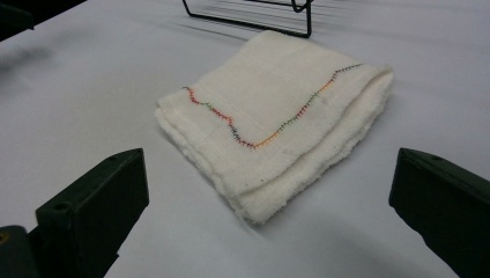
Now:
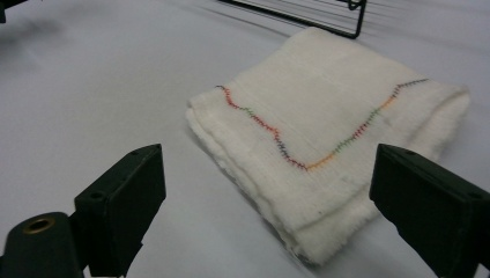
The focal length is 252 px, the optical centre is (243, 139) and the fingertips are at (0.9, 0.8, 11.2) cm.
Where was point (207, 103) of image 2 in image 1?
[173, 102]
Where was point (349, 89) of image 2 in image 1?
[294, 78]
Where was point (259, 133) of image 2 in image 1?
[216, 122]
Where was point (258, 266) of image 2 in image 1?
[211, 232]
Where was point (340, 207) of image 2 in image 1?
[280, 175]
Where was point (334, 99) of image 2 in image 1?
[281, 87]
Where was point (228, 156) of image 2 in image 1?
[189, 144]
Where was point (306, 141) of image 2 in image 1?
[255, 124]
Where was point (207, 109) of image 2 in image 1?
[173, 107]
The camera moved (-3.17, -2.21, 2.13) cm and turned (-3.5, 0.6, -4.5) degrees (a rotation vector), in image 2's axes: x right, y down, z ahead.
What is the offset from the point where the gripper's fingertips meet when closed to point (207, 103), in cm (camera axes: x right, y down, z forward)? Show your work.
Match in image 1: (173, 102)
Lens distortion: small
Without the rotation = (173, 102) rotated by (3.5, -0.6, 4.5) degrees = (173, 80)
Parallax in x = 173 - 207 = -34 px
Pixels from centre = 173 - 243 = -70 px
Depth = (focal length * move right - pixels from centre * move ahead) / parallax = (252 * (-3.17) - (-70) * 2.13) / (-34) = (-798.84 - (-149.1)) / (-34) = -649.74 / (-34) = 19.1 cm
Right of the camera = (x - centre x) * depth / focal length = (207 - 243) * 19.1 / 252 = -2.7 cm
Down from the camera = (y - centre y) * depth / focal length = (103 - 139) * 19.1 / 252 = -2.7 cm
From the fingertips = (right, down, depth) - fingertips = (-2.7, -2.7, 19.1) - (0.9, 0.8, 11.2) = (-3.6, -3.5, 7.9) cm
Between the fingers? no
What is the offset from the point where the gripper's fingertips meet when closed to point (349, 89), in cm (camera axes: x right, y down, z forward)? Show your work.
Match in image 1: (294, 78)
Lens distortion: small
Without the rotation = (294, 78) rotated by (3.5, -0.6, 4.5) degrees = (297, 66)
Parallax in x = 297 - 349 = -52 px
Pixels from centre = 297 - 243 = 54 px
Depth = (focal length * move right - pixels from centre * move ahead) / parallax = (252 * (-3.17) - 54 * 2.13) / (-52) = (-798.84 - 115.02) / (-52) = -913.86 / (-52) = 17.6 cm
Right of the camera = (x - centre x) * depth / focal length = (349 - 243) * 17.6 / 252 = 7.4 cm
Down from the camera = (y - centre y) * depth / focal length = (89 - 139) * 17.6 / 252 = -3.5 cm
From the fingertips = (right, down, depth) - fingertips = (7.4, -3.5, 17.6) - (0.9, 0.8, 11.2) = (6.5, -4.3, 6.4) cm
Between the fingers? no
